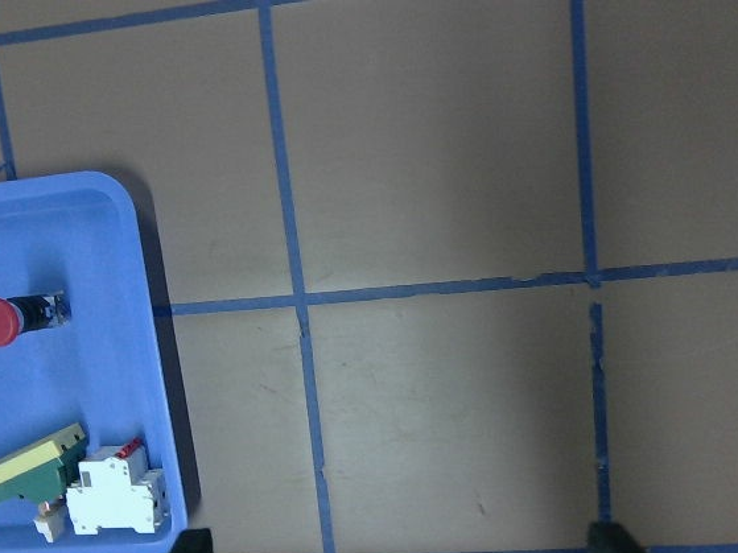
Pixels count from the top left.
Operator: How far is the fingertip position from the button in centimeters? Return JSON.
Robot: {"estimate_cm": 41.0}
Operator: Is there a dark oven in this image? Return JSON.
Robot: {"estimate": false}
